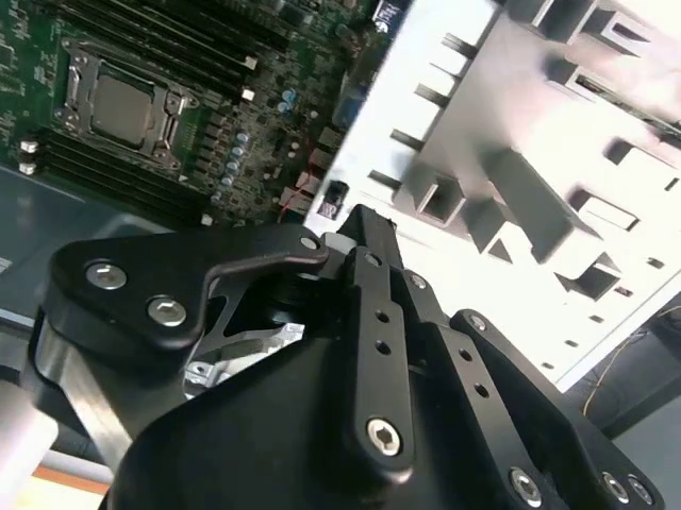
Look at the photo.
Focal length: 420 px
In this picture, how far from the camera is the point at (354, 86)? 0.209 meters
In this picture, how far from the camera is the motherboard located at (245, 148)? 0.340 meters
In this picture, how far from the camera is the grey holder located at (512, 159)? 0.336 meters
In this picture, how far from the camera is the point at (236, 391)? 0.070 meters
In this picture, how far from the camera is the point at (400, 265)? 0.136 meters
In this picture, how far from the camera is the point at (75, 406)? 0.075 meters
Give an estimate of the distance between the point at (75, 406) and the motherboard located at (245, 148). 0.289 meters
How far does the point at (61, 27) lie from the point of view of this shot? 0.299 meters
